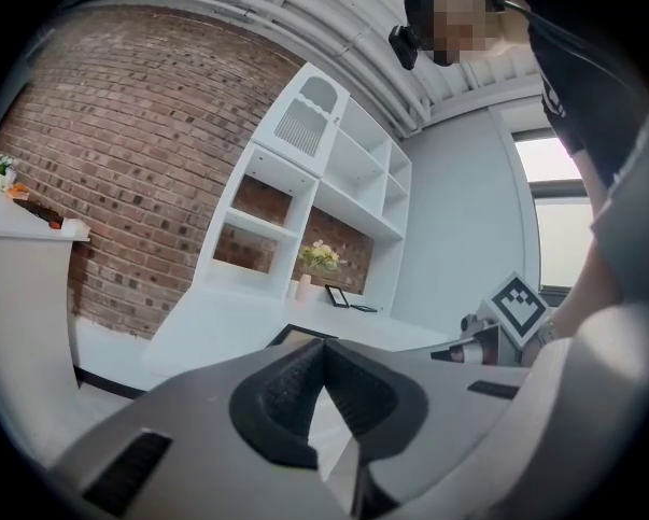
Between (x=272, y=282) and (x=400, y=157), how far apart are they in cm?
121.1

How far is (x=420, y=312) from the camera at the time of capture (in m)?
1.096

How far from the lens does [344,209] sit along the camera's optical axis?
814 mm

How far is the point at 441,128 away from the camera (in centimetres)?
121.2

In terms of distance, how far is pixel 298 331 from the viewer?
308 mm

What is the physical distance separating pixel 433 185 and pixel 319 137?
1.201 metres

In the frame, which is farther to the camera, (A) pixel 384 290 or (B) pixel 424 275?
(B) pixel 424 275

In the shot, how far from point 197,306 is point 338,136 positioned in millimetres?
884

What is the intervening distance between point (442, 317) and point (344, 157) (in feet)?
4.014

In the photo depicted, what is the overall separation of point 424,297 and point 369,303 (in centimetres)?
44.5

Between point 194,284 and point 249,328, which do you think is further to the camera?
point 194,284

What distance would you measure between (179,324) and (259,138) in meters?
0.568

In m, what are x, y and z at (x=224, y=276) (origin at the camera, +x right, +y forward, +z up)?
(-0.414, 0.608, -0.068)

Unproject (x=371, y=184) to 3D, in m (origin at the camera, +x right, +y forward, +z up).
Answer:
(0.290, 0.918, 0.460)

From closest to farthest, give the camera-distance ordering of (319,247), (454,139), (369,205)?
(319,247) < (369,205) < (454,139)

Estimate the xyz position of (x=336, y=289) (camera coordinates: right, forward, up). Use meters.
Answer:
(0.070, 0.950, -0.173)

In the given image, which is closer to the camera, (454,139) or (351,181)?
(351,181)

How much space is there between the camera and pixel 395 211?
3.480 ft

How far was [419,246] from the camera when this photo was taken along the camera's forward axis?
1231mm

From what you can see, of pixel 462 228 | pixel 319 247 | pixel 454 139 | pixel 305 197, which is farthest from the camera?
pixel 454 139

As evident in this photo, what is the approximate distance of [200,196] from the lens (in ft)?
1.963

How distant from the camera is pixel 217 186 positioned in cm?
64.0

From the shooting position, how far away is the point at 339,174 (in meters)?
0.945
